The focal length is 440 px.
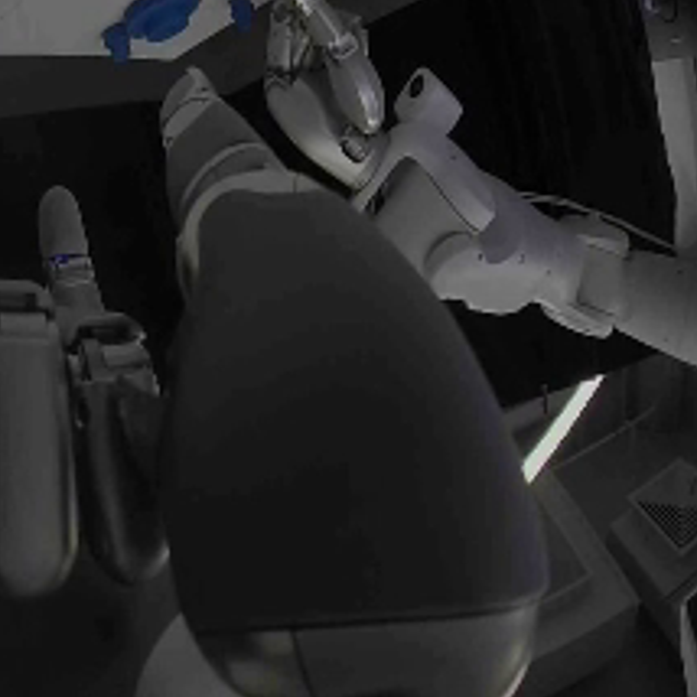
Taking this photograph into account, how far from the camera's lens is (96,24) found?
0.23m

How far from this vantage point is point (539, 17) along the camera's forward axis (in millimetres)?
1279

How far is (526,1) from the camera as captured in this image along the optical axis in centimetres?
126.8

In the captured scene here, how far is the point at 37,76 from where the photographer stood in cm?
26.0

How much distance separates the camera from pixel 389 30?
1.27m

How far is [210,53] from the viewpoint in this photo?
0.47 m

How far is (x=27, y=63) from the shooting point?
22.9 centimetres

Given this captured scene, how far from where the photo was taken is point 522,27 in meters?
1.30

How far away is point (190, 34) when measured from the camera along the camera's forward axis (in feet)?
1.19
